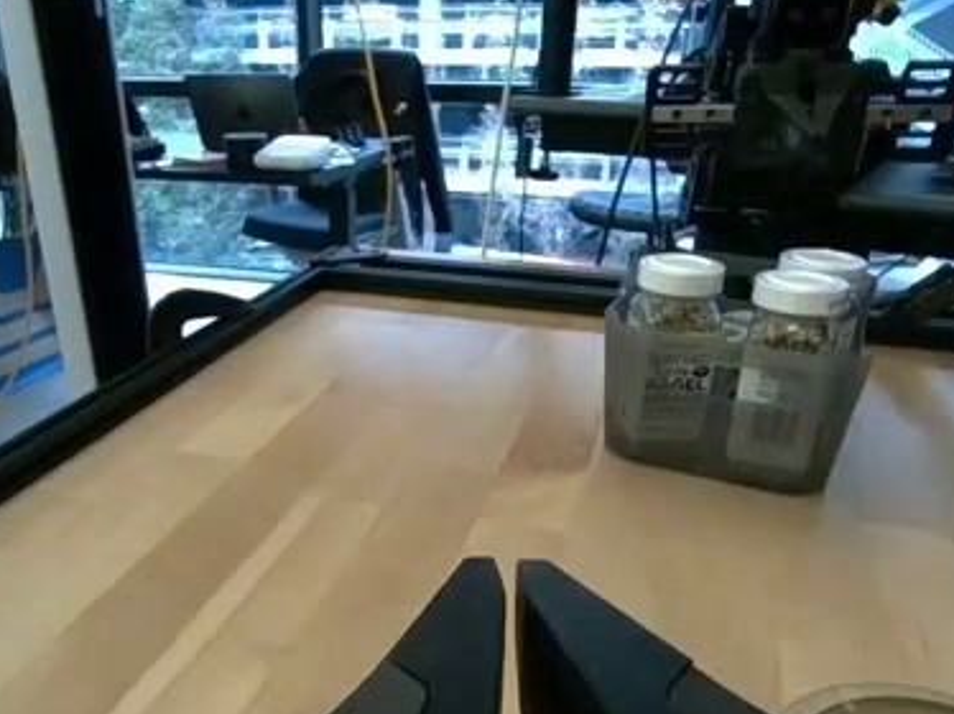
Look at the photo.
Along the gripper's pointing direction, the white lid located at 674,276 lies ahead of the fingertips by 34.1 cm.
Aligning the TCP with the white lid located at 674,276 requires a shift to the right.
